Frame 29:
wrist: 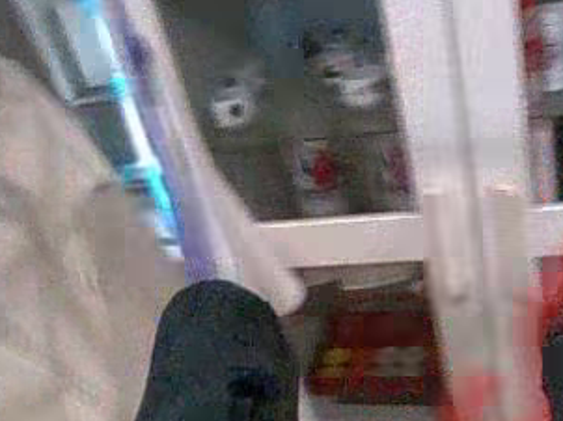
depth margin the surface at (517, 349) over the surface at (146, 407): 0.814 m
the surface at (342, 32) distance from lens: 0.965 m
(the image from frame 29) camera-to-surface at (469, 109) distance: 0.777 m
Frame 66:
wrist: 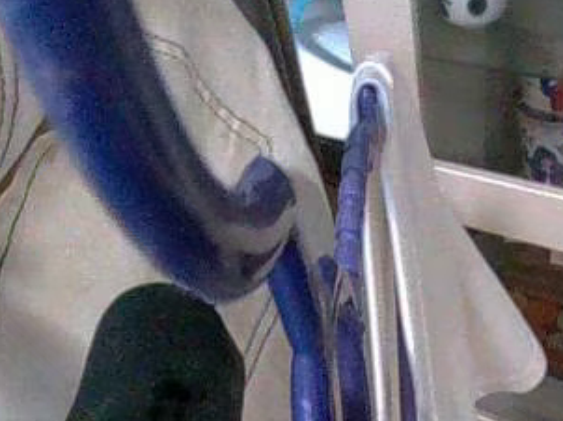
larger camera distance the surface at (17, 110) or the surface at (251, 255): the surface at (17, 110)
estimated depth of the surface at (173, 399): 0.077 m
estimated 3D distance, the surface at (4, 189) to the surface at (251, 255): 0.135 m
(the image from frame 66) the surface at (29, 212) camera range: 0.200 m
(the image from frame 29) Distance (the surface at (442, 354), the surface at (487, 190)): 0.238 m
